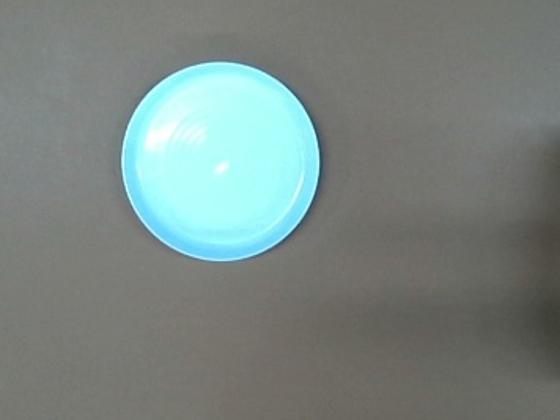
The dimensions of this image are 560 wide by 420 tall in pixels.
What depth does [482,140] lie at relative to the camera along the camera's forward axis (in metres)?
0.59

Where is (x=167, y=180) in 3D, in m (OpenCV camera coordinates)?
(-0.107, -0.028, 0.584)

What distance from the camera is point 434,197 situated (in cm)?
59.7

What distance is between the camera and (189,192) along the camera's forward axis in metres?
0.58

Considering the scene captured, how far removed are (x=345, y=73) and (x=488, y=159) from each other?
16.3 cm

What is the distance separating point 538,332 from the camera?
1.992 feet

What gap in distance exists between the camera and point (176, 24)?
0.58 metres

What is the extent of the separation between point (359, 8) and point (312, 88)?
0.09m

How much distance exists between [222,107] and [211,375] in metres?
0.26

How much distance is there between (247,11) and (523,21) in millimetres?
263

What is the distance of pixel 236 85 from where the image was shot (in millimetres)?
576

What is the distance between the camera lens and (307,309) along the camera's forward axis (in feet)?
1.97

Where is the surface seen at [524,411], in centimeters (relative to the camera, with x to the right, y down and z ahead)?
(24.9, 20.5, 61.2)

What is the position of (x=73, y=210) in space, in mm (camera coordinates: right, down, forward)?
(-201, 0, 591)

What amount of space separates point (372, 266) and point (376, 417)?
15.5 cm

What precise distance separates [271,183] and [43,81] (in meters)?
0.24

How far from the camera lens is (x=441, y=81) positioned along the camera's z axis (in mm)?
590

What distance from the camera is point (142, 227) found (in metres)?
0.59
